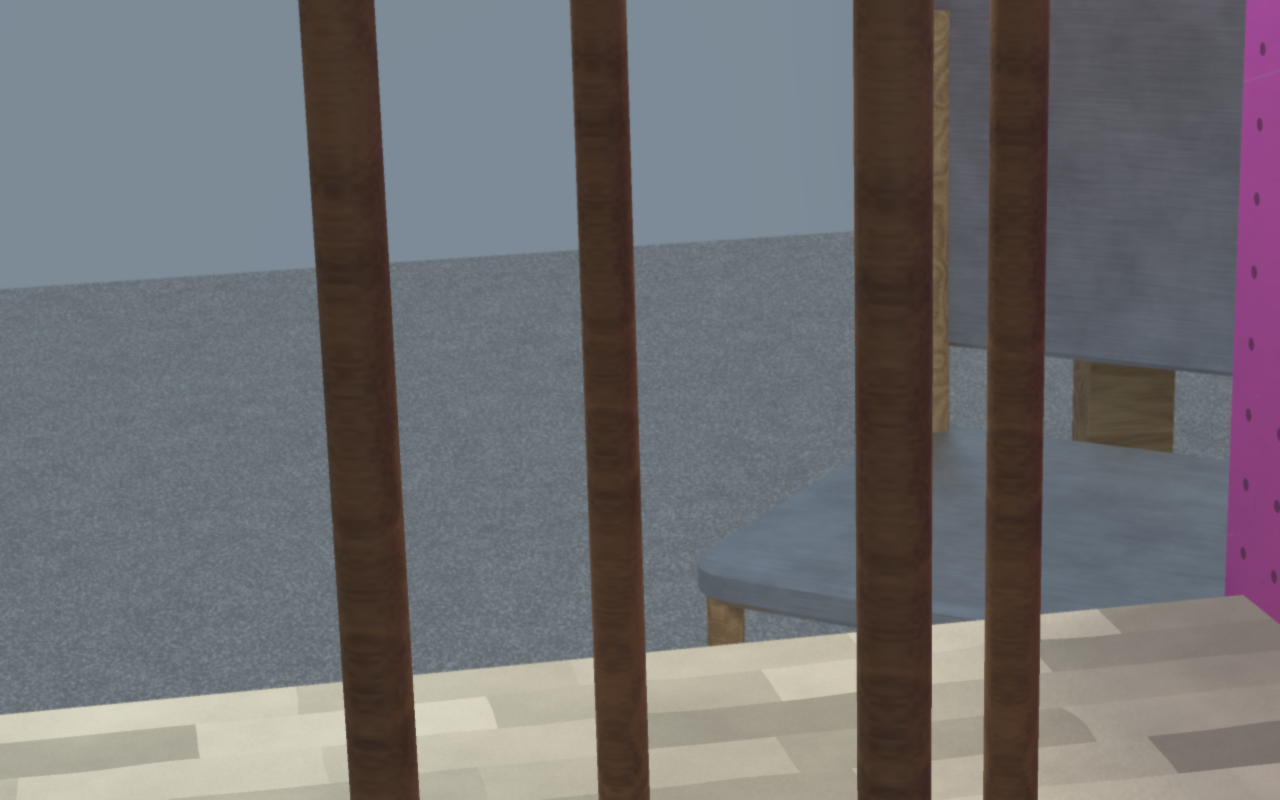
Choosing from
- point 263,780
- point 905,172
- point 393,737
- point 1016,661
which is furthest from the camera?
point 263,780

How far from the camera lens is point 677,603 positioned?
307.8cm

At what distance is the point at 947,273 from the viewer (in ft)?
6.931

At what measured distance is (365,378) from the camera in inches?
12.39

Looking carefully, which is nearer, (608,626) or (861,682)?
(861,682)

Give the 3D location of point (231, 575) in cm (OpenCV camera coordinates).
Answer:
(-52.8, 22.7, 322.5)

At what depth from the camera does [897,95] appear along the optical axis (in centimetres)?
28.6

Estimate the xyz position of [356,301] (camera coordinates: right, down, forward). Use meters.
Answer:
(-0.035, -0.012, 0.312)

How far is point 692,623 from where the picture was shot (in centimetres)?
301.0

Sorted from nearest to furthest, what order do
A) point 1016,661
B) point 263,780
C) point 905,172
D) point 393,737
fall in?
point 905,172
point 393,737
point 1016,661
point 263,780

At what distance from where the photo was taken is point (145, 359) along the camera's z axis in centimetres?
432.1

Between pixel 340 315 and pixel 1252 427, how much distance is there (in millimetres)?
414

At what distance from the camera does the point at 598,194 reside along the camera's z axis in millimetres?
414

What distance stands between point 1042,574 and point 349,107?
5.024 feet

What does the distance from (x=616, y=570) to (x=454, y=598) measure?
270.5 centimetres

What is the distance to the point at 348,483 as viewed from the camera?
0.318 meters

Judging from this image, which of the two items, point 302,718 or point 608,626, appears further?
point 302,718

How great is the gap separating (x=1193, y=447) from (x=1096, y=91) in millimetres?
1726

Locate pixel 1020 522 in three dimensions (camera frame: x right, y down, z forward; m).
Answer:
(0.062, 0.020, 0.409)

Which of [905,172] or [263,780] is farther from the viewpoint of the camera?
[263,780]

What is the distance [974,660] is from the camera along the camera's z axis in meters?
0.647

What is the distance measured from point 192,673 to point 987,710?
2559mm

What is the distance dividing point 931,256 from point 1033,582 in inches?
5.19
